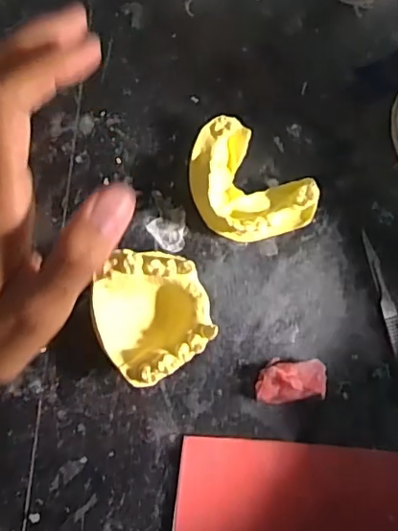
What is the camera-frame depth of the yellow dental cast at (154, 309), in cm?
27.6
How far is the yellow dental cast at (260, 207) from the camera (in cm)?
28.9
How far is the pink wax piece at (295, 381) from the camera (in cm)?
29.4
